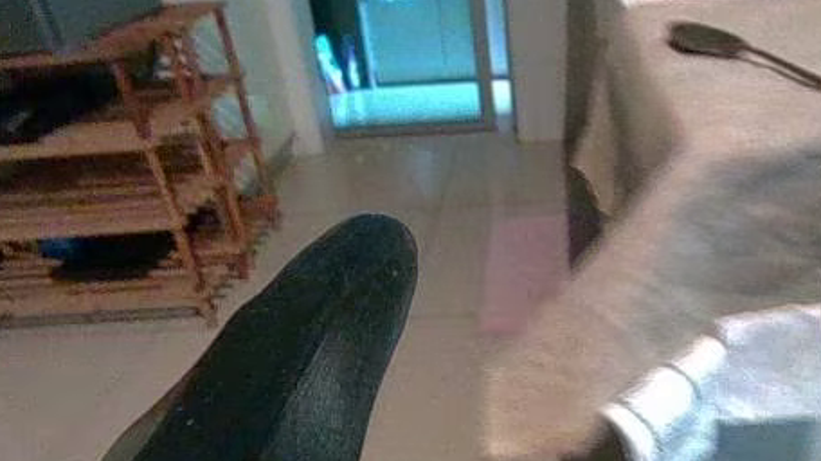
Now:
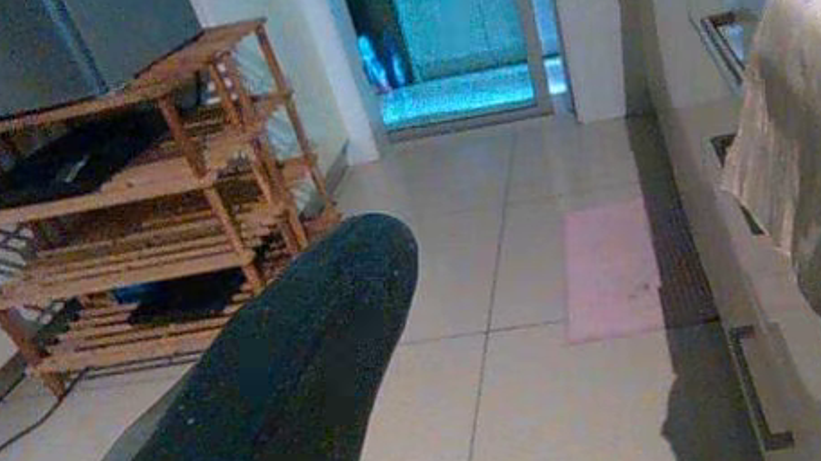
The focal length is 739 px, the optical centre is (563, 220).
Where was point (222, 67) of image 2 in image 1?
[178, 42]
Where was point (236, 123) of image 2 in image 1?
[185, 97]
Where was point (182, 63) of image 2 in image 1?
[140, 33]
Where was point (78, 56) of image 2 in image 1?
[36, 11]
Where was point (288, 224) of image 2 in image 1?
[225, 199]
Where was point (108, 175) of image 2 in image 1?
[52, 129]
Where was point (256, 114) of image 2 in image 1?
[206, 91]
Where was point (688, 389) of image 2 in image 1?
hidden
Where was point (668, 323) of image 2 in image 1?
hidden
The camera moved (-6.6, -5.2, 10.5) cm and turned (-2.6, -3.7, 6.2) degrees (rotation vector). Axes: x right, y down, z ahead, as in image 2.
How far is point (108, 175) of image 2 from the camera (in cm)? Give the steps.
Same point in image 1: (52, 129)
Lens distortion: small
Corrected for the turn = (52, 129) rotated by (2.6, 3.7, -6.2) degrees = (109, 151)
Disparity in y = 151 − 175 = -24 px
Pixels from centre = 151 − 220 = -69 px
Depth = (focal length × move down − pixels from centre × move ahead) / disparity = (739 × (-5.2) − (-69) × 10.5) / (-24) = (-3842.8 − (-724.5)) / (-24) = -3118.3 / (-24) = 129.9 cm
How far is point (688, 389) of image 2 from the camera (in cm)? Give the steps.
Same point in image 1: hidden, so can't triangulate
Depth by eye ≈ 116.8 cm
